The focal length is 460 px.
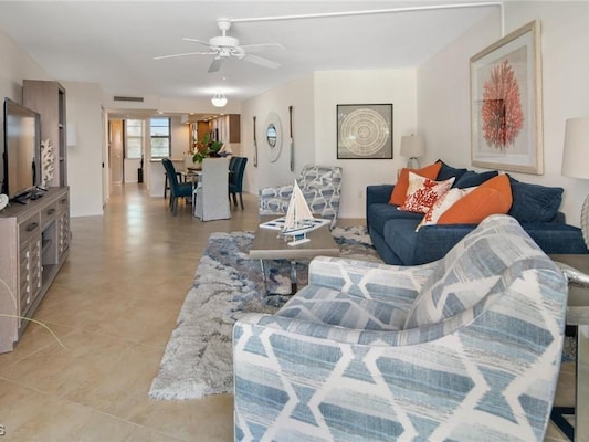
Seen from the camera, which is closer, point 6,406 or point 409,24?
point 6,406

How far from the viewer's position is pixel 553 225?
2.89 meters

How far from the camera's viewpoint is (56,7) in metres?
3.92

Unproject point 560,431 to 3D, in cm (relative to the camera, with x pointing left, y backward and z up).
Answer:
(-106, -184, -84)

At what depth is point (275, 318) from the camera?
1.42 m

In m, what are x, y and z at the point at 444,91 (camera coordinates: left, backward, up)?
(-1.83, -5.62, 1.58)

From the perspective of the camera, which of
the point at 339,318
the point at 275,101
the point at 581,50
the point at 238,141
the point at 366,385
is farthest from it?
the point at 238,141

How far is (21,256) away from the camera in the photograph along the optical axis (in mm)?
2763

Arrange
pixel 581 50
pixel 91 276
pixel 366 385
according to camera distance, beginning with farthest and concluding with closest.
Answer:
pixel 91 276, pixel 581 50, pixel 366 385

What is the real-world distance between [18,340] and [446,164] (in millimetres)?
4729

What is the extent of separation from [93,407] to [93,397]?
0.09m

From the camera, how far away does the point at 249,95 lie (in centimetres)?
1008

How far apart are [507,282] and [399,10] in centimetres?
351

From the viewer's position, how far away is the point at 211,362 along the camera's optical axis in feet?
7.79

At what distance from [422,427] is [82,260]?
4242mm

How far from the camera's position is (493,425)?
49.3 inches

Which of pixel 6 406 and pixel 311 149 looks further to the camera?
pixel 311 149

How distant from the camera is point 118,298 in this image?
137 inches

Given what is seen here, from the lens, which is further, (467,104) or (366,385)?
(467,104)

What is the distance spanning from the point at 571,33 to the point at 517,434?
280 centimetres

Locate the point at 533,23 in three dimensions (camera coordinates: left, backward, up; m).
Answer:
(-1.77, -3.44, 1.47)

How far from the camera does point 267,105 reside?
30.9 ft

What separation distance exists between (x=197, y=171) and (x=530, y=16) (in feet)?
22.9
